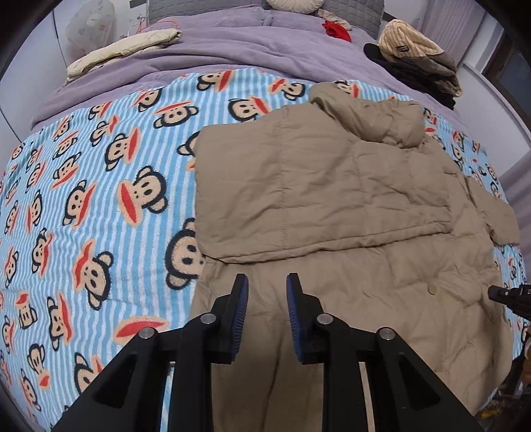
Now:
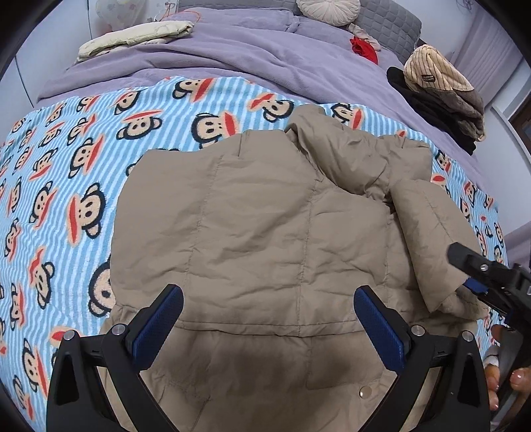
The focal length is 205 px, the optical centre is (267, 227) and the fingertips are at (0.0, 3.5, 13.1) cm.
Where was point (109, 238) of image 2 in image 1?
[181, 206]
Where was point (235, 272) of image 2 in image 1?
[322, 199]
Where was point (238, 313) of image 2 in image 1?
[333, 229]
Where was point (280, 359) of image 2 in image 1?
[370, 265]
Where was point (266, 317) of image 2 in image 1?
[352, 230]
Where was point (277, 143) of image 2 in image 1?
[312, 111]
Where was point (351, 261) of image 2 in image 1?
[391, 185]
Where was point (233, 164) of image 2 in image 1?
[290, 126]
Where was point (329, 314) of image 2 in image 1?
[390, 223]
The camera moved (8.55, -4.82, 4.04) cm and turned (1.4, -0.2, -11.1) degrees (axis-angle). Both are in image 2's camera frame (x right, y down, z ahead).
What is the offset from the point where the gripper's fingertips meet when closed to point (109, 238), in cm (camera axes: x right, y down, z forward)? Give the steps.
In image 1: (181, 206)
Lens distortion: too large to triangulate
Depth ~ 18.3 cm
Right of the camera ~ -18.1 cm
Down from the camera ~ 1.3 cm
From the fingertips = (right, down, depth) - fingertips = (-18.1, 1.3, 18.3) - (0.0, 3.5, 13.1) = (-18.1, -2.2, 5.2) cm
Between the fingers? no
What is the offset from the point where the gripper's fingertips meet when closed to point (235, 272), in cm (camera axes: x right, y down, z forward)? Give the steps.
In image 1: (322, 199)
Lens distortion: small
With the camera's turn undone = (322, 199) rotated by (-1.4, 0.2, 11.1) degrees = (327, 215)
Shift in x = 327 - 235 = 92 px
Pixels from centre = 327 - 267 = 60 px
Depth = (focal length * move right - pixels from centre * move ahead) / shift = (205 * 8.55 - 60 * 4.04) / 92 = (1752.75 - 242.4) / 92 = 1510.35 / 92 = 16.4 cm
Right of the camera = (x - centre x) * depth / focal length = (235 - 267) * 16.4 / 205 = -2.6 cm
Down from the camera = (y - centre y) * depth / focal length = (272 - 227) * 16.4 / 205 = 3.6 cm
From the fingertips = (right, down, depth) - fingertips = (-2.6, 3.6, 16.4) - (0.0, 3.5, 13.1) = (-2.6, 0.1, 3.3) cm
Between the fingers? no
